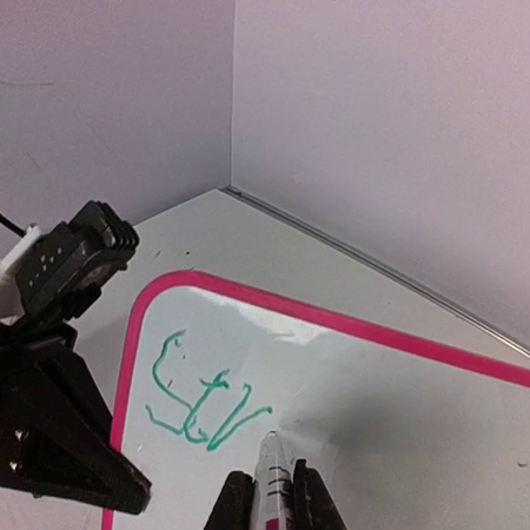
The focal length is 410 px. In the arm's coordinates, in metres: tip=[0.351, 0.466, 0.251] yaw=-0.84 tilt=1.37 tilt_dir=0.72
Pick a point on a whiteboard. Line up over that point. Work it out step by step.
Whiteboard: pixel (411, 424)
Spot straight below the gripper: (279, 486)
Error right in the image ≈ 0.051 m
Error up in the image ≈ 0.034 m
Image right, in the arm's axes = (cos(yaw), sin(yaw)) = (cos(-0.84), sin(-0.84)) = (0.667, -0.745)
Image up, in the arm's axes = (-sin(yaw), cos(yaw)) = (0.745, 0.667)
Move = error right × image right + error up × image up = 0.051 × (0.667, -0.745) + 0.034 × (0.745, 0.667) = (0.059, -0.015) m
Target = tip + move = (0.351, 0.466) + (0.059, -0.015) = (0.410, 0.451) m
Length of the move = √(0.059² + (-0.015)²) = 0.061 m
Lined up before the move (within 0.02 m)? 0.061 ≥ 0.02, so no
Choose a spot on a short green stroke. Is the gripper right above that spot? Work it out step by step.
Short green stroke: pixel (189, 429)
Spot straight below the gripper: (279, 486)
Error right in the image ≈ -0.034 m
Error up in the image ≈ 0.046 m
Image right, in the arm's axes = (cos(yaw), sin(yaw)) = (cos(-0.84), sin(-0.84)) = (0.667, -0.745)
Image up, in the arm's axes = (-sin(yaw), cos(yaw)) = (0.745, 0.667)
Move = error right × image right + error up × image up = -0.034 × (0.667, -0.745) + 0.046 × (0.745, 0.667) = (0.012, 0.056) m
Target = tip + move = (0.351, 0.466) + (0.012, 0.056) = (0.363, 0.522) m
Length of the move = √(0.012² + 0.056²) = 0.057 m
Lined up (within 0.02 m)? 0.057 ≥ 0.02, so no
